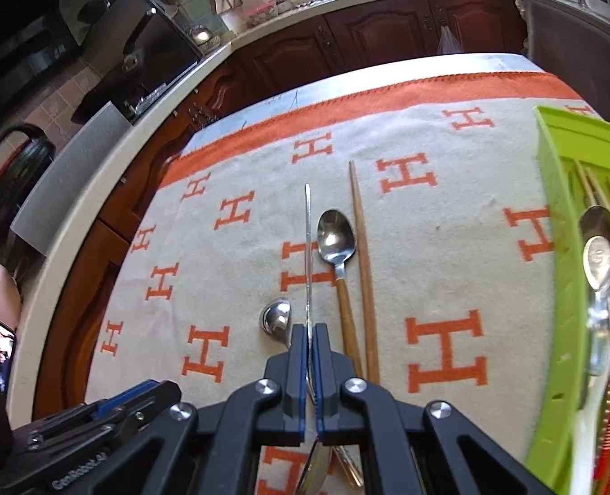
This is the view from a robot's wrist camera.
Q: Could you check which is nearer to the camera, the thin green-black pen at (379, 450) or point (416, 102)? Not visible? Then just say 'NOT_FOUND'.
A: NOT_FOUND
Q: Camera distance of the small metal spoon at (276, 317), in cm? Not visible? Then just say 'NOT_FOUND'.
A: It's about 18.8 centimetres away.
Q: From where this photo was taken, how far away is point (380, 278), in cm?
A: 17.5 centimetres, roughly.
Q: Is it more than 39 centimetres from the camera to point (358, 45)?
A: Yes.
